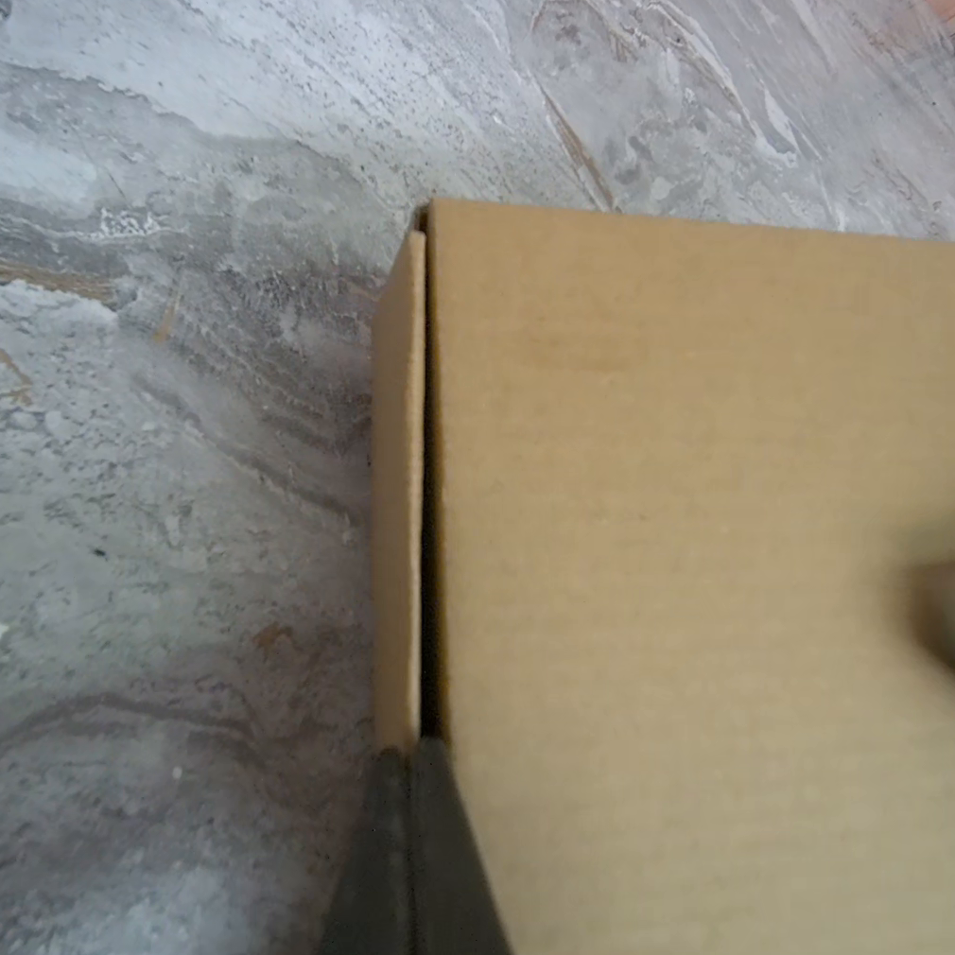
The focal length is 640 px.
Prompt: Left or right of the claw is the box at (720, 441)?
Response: For the box at (720, 441), it's right.

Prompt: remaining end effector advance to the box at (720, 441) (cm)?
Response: About 4 cm along the axis.

